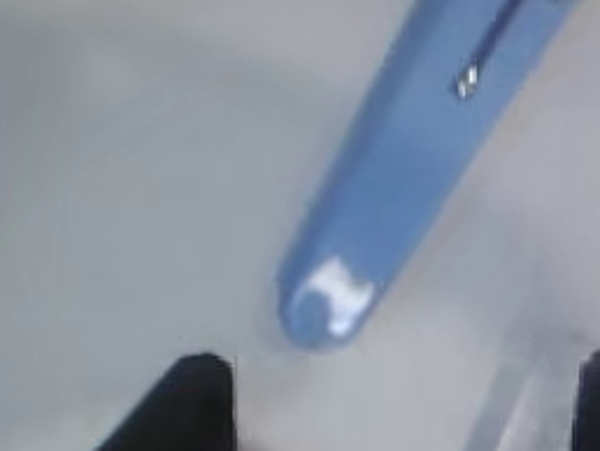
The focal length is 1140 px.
<question>What's the camera depth reading for point <570, 43>? Roughly is fine.</question>
<answer>Point <570, 43> sits about 17 cm away.</answer>
<question>how far between point <540, 210> and point <317, 238>
Roughly is fine.</question>
<answer>Somewhere around 4 cm.</answer>
<question>How far away does point <540, 210> sit from the point where this was shot? Roughly is fine.</question>
<answer>18 cm, roughly.</answer>
